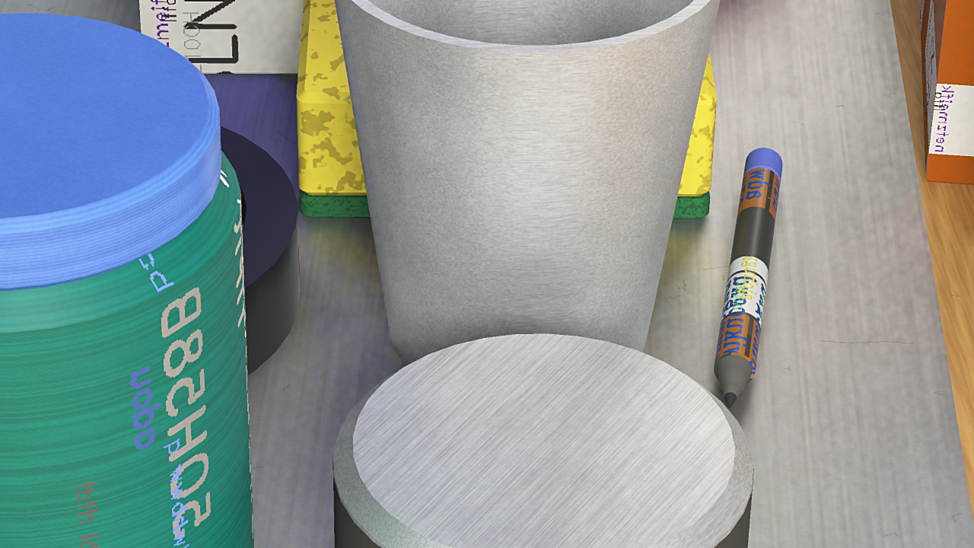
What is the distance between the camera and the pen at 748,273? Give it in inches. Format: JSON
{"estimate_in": 27.1}
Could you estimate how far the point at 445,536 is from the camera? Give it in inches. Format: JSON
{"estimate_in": 22.2}
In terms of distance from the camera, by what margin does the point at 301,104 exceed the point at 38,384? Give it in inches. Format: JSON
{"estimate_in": 7.6}
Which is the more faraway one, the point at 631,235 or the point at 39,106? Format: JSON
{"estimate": "point at 631,235"}
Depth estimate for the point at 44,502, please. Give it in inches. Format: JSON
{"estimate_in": 20.8}
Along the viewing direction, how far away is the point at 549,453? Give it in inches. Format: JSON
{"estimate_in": 23.1}
